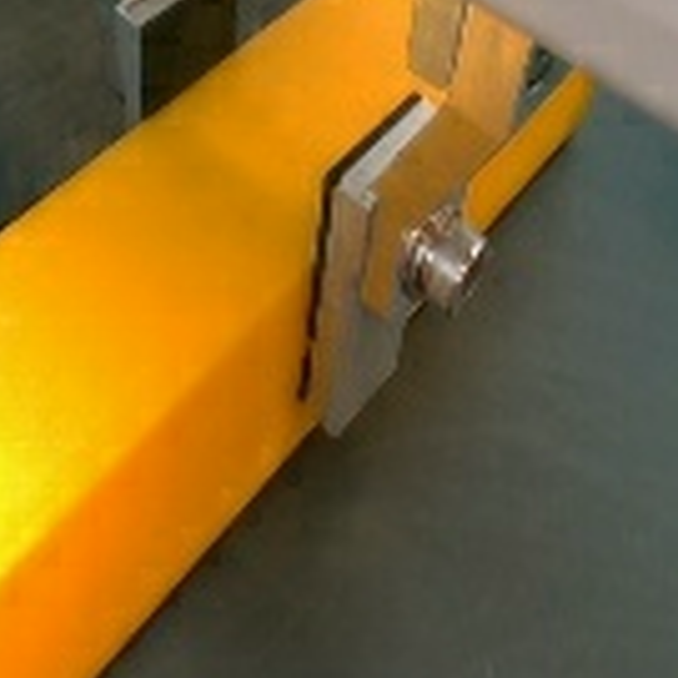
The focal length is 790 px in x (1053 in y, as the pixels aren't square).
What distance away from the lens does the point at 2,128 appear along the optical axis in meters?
0.168

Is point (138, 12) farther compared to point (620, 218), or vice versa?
point (620, 218)

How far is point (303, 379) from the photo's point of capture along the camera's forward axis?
0.437 feet

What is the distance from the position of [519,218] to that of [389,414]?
0.058 metres

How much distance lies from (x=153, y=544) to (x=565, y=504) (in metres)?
0.078

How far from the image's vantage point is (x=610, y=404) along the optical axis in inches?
6.55

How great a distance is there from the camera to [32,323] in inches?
4.13

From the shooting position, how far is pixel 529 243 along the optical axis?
191 mm

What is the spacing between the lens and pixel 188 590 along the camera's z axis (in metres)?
0.133

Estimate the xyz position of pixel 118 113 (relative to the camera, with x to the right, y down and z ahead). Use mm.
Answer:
(-53, -41, 187)

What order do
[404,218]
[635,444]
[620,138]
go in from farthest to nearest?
[620,138] → [635,444] → [404,218]

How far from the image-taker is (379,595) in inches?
5.37

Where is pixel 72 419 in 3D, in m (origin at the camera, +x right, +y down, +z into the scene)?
(-0.034, 0.008, 0.098)

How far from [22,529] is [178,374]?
0.086 ft

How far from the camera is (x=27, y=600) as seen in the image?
91 mm

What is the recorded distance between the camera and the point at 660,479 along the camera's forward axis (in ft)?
0.515

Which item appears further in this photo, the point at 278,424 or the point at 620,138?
the point at 620,138

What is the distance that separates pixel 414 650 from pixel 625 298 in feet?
0.277

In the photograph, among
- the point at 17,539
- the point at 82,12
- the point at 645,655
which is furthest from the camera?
the point at 82,12

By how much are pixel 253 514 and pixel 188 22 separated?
6.5 centimetres

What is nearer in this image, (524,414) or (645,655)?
(645,655)

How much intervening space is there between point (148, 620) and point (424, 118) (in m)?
0.074

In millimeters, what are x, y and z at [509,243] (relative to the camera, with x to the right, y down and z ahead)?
(38, -16, 191)
